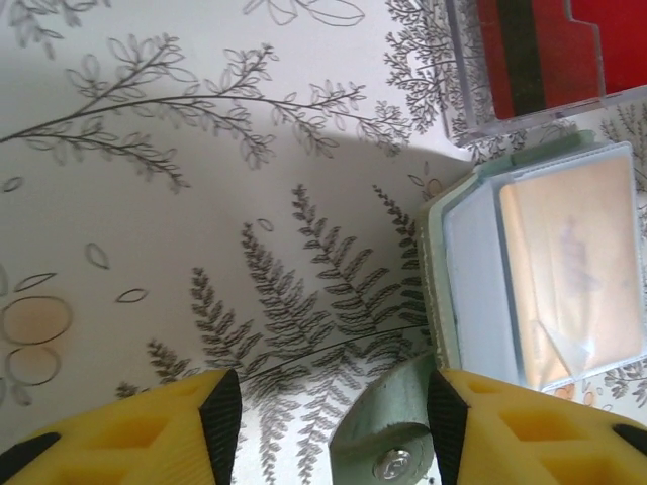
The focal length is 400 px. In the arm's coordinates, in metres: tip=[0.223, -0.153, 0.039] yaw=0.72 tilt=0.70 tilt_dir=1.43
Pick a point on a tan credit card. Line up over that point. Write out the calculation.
Tan credit card: at (571, 263)
Spot straight below the gripper: (284, 357)
Offset right in the picture ≈ 0.115 m
Offset up in the picture ≈ 0.023 m
Picture right, in the arm's axes = (cos(yaw), sin(yaw)) = (cos(0.72), sin(0.72)) = (0.752, 0.659)
Picture up, in the arm's axes = (-sin(yaw), cos(yaw)) = (-0.659, 0.752)
Move = offset right · picture right + offset up · picture up = 0.115 · (0.752, 0.659) + 0.023 · (-0.659, 0.752) = (0.071, 0.093) m
Goal = tip + move = (0.223, -0.153) + (0.071, 0.093) = (0.294, -0.060) m
Length of the move = √(0.071² + 0.093²) = 0.117 m
Lined up to begin with (within 0.02 m)? 0.117 ≥ 0.02, so no
